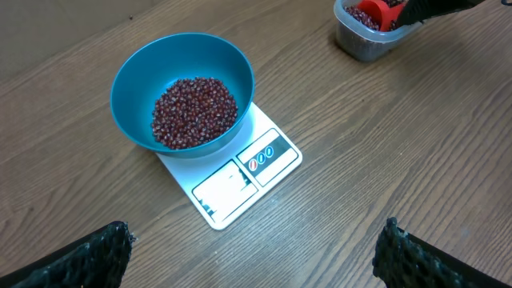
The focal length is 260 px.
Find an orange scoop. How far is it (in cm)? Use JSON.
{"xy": [378, 13], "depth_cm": 39.5}
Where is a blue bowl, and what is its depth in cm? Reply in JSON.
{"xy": [187, 55], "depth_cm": 35.8}
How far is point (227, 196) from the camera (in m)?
0.331
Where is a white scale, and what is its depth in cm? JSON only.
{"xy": [226, 178], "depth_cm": 33.9}
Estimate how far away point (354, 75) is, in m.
0.429
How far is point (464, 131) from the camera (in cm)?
38.1
